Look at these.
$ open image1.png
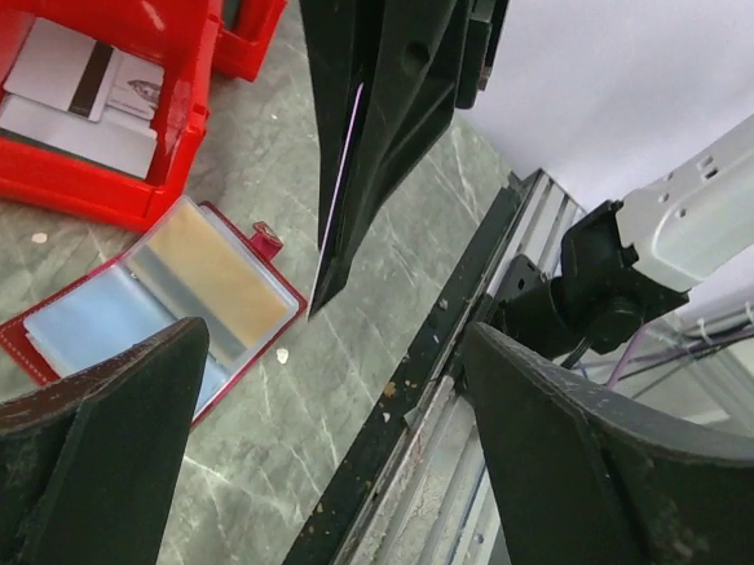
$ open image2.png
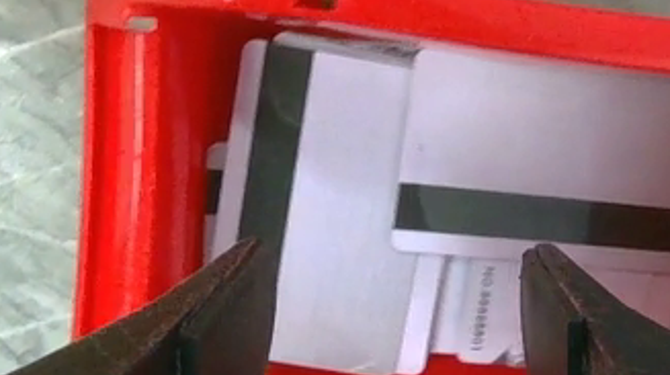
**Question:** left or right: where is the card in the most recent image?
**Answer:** right

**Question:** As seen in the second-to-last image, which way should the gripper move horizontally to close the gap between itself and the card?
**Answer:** left

